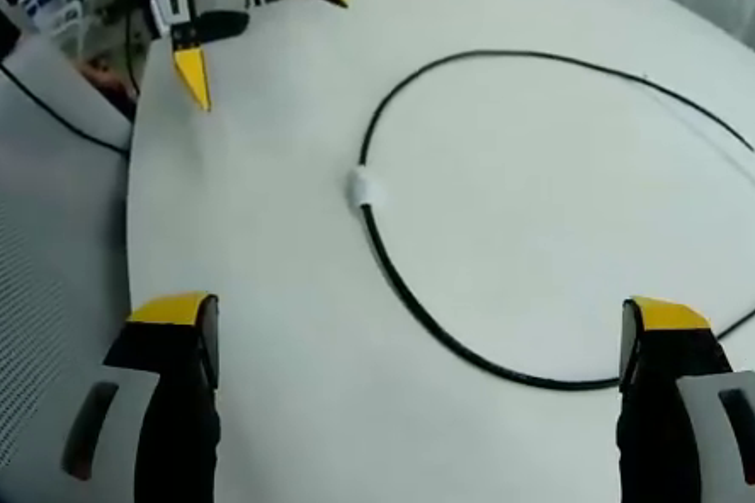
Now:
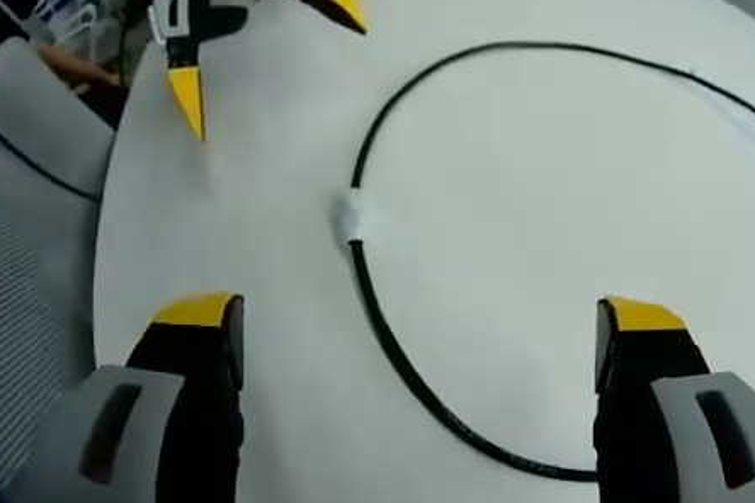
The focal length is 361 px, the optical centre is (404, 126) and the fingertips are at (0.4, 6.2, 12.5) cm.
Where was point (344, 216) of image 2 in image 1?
[355, 186]
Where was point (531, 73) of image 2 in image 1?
[506, 78]
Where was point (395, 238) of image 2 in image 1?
[397, 204]
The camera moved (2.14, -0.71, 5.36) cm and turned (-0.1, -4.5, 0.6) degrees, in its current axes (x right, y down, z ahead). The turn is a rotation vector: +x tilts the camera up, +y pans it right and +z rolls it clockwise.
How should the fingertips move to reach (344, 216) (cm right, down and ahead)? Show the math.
Same point in image 1: (355, 186)
Lens distortion: small
Corrected for the turn = (355, 186) rotated by (0.1, 4.5, -0.6) degrees = (384, 185)
Disparity in x = 384 - 344 = 40 px
Pixels from centre = 384 - 404 = -20 px
Depth = (focal length × move right - pixels from centre × move ahead) / disparity = (361 × 2.14 - (-20) × 5.36) / 40 = (772.54 - (-107.2)) / 40 = 879.74 / 40 = 22.0 cm
Right of the camera ≈ -3.8 cm
Down from the camera ≈ 5.7 cm
From the fingertips = (right, down, depth) - fingertips = (-3.8, 5.7, 22.0) - (0.4, 6.2, 12.5) = (-4.2, -0.5, 9.5) cm
Would closing now pinch that exact spot? no
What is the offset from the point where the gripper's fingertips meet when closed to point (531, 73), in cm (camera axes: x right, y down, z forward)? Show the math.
Same point in image 1: (506, 78)
Lens distortion: small
Corrected for the turn = (506, 78) rotated by (0.1, 4.5, -0.6) degrees = (537, 75)
Disparity in x = 537 - 531 = 6 px, too small to triangulate
Depth ≈ 32.7 cm
Right of the camera ≈ 12.1 cm
Down from the camera ≈ -5.0 cm
From the fingertips = (right, down, depth) - fingertips = (12.1, -5.0, 32.7) - (0.4, 6.2, 12.5) = (11.7, -11.2, 20.2) cm
Would closing now pinch that exact spot? no
